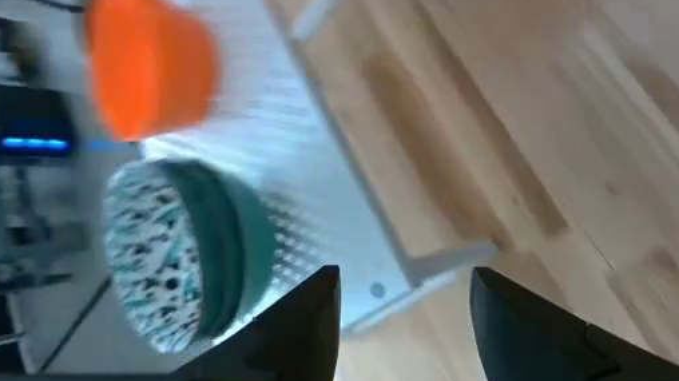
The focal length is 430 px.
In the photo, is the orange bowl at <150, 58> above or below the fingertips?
above
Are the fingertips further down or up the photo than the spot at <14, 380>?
up
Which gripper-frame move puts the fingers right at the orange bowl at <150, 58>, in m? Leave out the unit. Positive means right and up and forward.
[-0.166, +0.056, +0.219]
